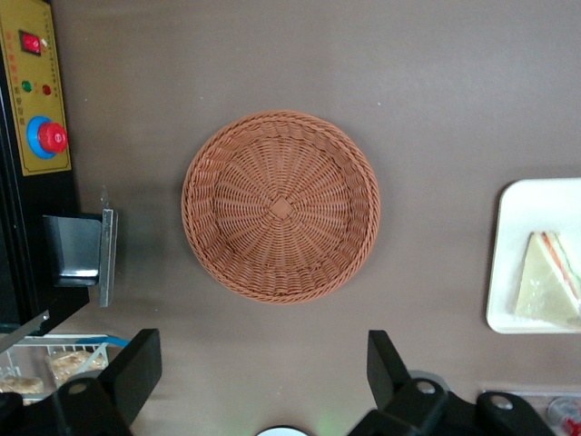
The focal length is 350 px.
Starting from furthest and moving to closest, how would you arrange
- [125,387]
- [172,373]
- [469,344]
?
[172,373], [469,344], [125,387]

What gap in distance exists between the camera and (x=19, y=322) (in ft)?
1.565

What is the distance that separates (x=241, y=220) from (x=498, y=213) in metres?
0.409

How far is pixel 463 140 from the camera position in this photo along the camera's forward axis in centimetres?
53.1

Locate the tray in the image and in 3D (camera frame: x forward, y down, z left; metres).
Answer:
(508,272), at (0.582, 0.083, -0.359)

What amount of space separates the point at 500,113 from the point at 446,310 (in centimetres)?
32.9

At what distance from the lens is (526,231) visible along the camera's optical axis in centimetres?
56.1

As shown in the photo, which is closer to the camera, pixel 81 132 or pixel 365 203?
pixel 365 203

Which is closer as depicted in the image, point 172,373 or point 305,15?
point 305,15

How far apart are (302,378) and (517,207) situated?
0.475 metres

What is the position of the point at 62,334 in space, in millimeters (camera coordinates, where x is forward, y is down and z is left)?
(660, 211, 435)

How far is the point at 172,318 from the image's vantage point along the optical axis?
0.641 meters

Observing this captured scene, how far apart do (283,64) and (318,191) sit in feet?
0.636

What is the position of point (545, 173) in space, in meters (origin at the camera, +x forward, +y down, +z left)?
(0.538, -0.076, -0.388)

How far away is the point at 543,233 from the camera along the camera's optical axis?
1.841 feet

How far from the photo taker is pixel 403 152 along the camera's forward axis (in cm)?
53.9

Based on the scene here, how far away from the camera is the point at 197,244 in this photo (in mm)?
540

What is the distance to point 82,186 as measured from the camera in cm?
58.0
